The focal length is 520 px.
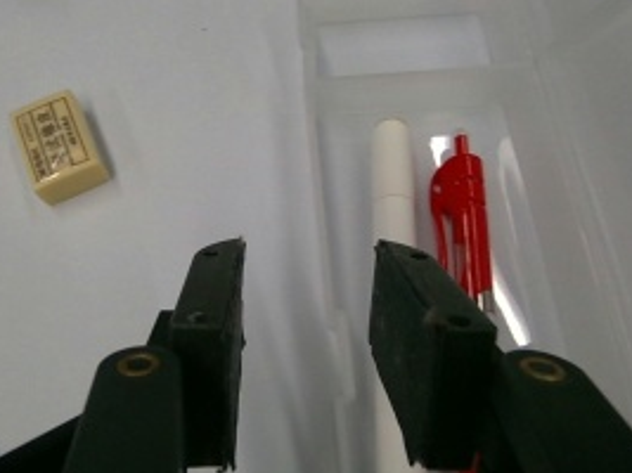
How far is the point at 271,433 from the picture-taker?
0.467 ft

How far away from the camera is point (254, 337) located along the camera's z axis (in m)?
0.152

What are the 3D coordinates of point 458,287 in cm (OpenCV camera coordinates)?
(2.2, 0.8, 8.4)

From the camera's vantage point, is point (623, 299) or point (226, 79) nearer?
point (623, 299)

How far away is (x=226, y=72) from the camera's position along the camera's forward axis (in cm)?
18.7

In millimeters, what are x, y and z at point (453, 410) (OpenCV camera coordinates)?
(19, 25, 75)

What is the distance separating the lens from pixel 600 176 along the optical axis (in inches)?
6.98

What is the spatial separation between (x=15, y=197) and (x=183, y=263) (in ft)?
0.212

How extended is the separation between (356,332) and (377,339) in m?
0.057

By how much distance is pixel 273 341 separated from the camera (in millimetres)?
152

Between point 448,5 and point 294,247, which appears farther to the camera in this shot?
point 448,5

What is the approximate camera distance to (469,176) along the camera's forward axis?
16.2 cm

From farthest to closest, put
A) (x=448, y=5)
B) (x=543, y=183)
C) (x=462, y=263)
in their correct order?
(x=448, y=5), (x=543, y=183), (x=462, y=263)

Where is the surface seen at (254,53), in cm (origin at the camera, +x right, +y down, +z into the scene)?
(-2.3, -6.8, 19.1)

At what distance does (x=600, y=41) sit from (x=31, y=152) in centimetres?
20.2

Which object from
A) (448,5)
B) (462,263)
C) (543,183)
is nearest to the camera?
(462,263)

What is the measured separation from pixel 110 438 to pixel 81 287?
0.374 ft

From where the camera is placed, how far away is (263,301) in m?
0.156

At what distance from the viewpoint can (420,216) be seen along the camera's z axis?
0.168 m

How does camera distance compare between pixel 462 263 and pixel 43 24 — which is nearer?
pixel 462 263

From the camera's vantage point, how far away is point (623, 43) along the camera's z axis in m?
0.198

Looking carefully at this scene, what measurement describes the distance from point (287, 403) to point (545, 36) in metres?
0.160

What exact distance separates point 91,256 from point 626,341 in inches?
6.39
